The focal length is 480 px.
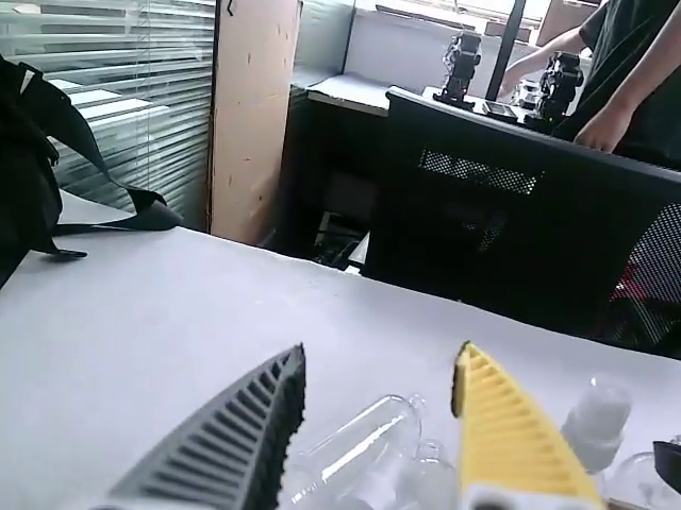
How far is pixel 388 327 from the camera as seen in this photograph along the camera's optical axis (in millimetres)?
452

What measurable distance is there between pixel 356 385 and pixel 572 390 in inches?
8.03

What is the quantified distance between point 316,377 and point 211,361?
82mm

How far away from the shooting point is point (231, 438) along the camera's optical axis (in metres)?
0.092

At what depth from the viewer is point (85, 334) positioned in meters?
0.363

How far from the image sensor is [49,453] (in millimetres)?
282

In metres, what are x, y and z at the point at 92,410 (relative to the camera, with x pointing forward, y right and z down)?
(0.312, -0.156, 0.102)

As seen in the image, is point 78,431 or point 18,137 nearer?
point 78,431

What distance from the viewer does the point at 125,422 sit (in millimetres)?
311

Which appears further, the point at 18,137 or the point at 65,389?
the point at 18,137

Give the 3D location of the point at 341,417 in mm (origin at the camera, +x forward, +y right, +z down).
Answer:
(351, 5, 120)

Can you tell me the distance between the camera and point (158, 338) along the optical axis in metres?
0.377

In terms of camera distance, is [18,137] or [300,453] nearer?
[300,453]

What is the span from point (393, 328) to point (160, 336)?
0.205 metres

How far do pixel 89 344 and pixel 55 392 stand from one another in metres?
0.046

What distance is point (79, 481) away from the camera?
273mm

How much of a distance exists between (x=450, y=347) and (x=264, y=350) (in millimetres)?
174

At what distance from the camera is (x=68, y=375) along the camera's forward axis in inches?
12.94

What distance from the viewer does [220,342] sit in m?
0.389

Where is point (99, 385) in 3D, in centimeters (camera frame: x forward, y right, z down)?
(32.9, -15.9, 9.0)

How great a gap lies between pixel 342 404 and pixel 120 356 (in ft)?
0.545
